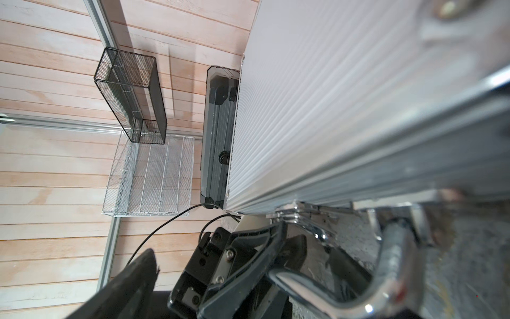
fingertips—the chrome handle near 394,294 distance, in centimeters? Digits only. 6.2
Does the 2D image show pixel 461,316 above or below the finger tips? below
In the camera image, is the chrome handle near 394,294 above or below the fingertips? below
